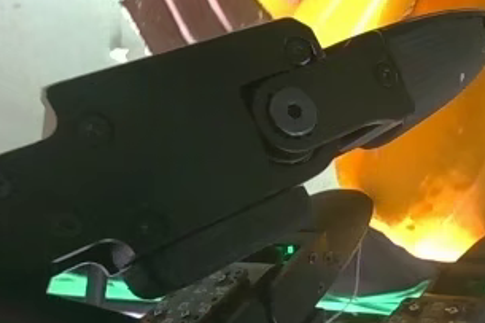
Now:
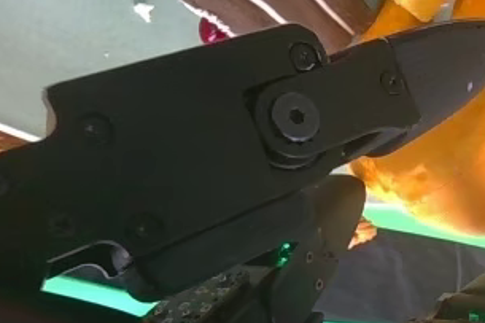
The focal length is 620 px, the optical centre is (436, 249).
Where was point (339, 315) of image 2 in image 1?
hidden
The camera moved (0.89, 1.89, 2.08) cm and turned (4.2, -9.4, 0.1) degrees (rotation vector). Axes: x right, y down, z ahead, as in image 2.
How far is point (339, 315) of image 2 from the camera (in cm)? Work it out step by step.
In image 1: hidden, so can't triangulate
Depth by eye ≈ 101.6 cm
